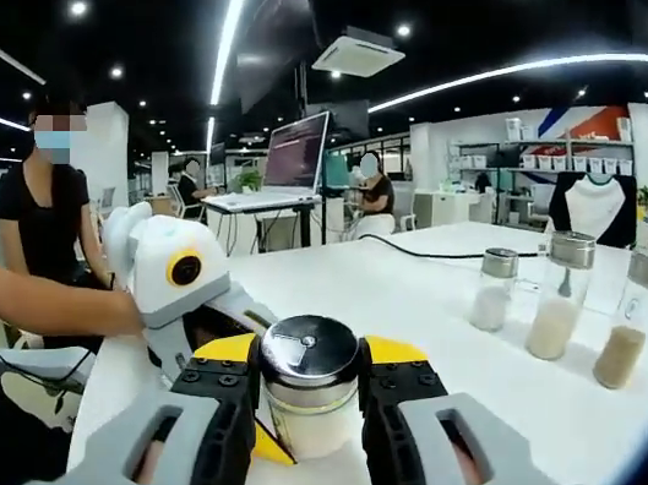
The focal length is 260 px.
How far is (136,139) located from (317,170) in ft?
20.70

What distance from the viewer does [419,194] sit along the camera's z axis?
11.095 feet

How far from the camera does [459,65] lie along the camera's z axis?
9.645ft

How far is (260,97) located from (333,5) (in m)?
2.32

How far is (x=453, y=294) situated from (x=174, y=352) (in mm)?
356

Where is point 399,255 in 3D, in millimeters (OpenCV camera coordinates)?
(168, 30, 558)

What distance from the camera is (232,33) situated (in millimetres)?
1844

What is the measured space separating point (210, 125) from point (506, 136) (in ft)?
21.11

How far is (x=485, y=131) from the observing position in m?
4.12

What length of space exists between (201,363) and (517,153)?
3797mm

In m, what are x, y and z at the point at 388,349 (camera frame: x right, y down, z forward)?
(0.025, 0.042, 0.093)

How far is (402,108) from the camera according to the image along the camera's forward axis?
192.10 inches

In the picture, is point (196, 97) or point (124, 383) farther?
point (196, 97)

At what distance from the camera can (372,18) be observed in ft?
6.93

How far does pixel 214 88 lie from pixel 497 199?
4572 millimetres

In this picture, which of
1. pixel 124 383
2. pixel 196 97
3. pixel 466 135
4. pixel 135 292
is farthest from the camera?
pixel 466 135

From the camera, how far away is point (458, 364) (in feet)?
0.66

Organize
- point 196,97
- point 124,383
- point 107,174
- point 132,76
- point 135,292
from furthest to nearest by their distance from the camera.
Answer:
point 196,97
point 107,174
point 132,76
point 124,383
point 135,292

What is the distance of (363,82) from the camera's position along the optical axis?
3899 mm

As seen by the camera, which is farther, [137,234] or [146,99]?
[146,99]

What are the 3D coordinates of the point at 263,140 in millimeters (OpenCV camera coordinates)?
(-1295, -2214, 5203)

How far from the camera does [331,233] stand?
7.143ft
